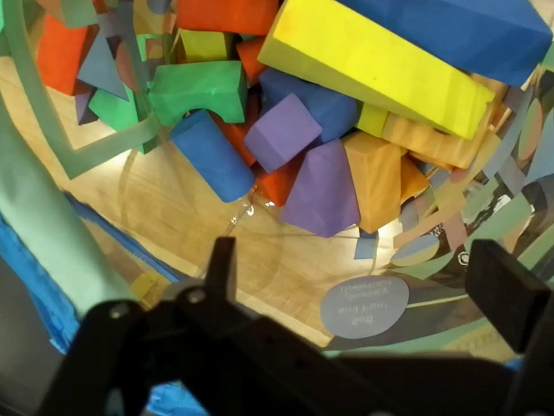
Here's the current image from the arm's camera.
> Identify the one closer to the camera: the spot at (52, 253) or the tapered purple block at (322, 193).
The spot at (52, 253)
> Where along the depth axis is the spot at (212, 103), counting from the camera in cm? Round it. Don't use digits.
Thirty-five centimetres
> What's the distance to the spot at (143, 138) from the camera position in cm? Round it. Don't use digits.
Thirty-one centimetres
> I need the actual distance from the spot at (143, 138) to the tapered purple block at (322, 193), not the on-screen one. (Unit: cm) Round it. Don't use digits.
Fourteen centimetres
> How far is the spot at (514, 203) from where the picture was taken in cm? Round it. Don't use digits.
Twenty-six centimetres
